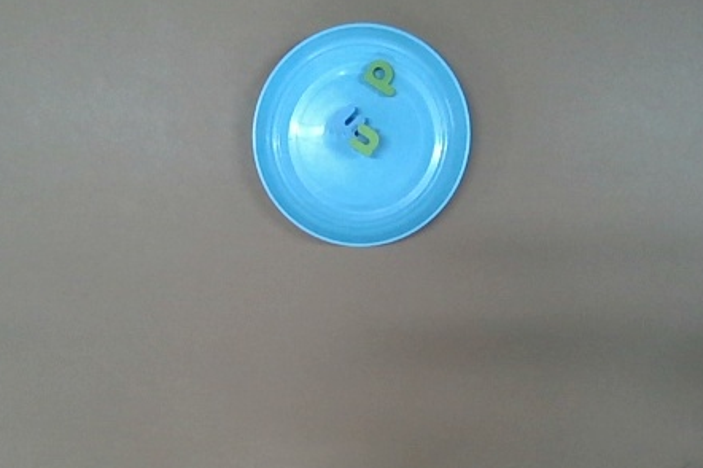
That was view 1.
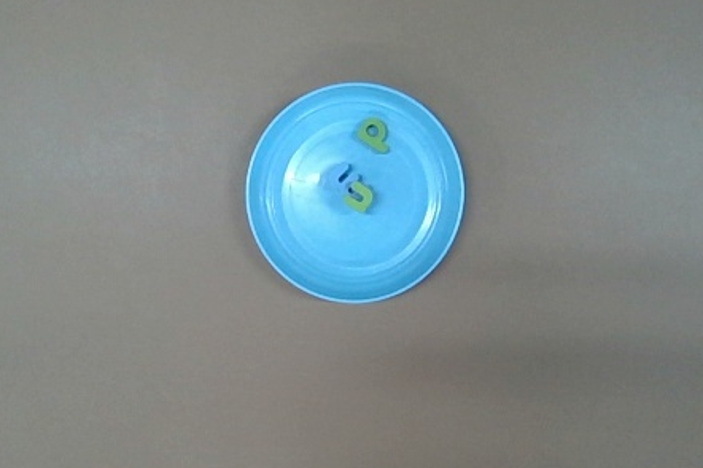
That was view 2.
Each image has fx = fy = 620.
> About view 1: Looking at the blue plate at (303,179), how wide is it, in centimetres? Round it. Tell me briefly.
Somewhere near 20 cm.
